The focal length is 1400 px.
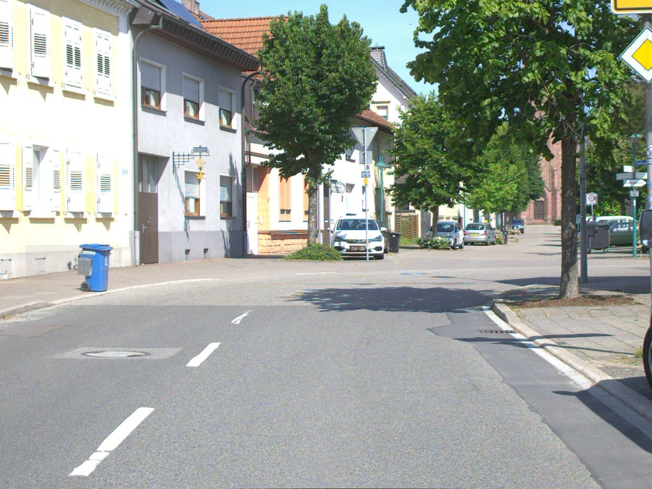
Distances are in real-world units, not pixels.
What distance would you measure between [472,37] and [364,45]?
80.5 ft

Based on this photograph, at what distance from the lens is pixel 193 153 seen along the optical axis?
141 feet

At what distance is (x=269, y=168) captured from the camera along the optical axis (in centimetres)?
5400

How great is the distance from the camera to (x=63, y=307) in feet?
77.6

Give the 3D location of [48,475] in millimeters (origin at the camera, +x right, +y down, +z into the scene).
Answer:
(-1624, 1343, 8187)

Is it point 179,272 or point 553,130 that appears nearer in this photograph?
point 553,130

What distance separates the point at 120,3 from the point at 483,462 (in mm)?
29710

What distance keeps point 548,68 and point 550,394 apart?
833 cm

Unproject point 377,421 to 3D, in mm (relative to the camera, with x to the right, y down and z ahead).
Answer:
(389, 1320, 10489)

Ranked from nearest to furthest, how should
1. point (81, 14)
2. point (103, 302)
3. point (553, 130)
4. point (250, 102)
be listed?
1. point (553, 130)
2. point (103, 302)
3. point (81, 14)
4. point (250, 102)

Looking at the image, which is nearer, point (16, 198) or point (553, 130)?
point (553, 130)

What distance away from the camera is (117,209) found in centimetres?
3645

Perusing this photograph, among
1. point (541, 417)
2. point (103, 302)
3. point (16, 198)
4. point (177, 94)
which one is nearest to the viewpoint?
point (541, 417)

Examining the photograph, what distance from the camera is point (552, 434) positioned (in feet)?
32.2

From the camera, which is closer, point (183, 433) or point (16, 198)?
point (183, 433)

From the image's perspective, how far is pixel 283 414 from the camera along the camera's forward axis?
35.8ft

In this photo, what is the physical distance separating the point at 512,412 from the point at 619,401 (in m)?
1.18

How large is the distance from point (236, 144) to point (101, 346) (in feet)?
103

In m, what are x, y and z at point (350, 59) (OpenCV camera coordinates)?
(0.79, -5.87, 44.52)

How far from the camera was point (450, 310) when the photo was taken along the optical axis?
22673mm

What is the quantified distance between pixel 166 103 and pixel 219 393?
1189 inches

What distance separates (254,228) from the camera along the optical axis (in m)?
49.8

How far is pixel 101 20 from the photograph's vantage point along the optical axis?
3583 cm
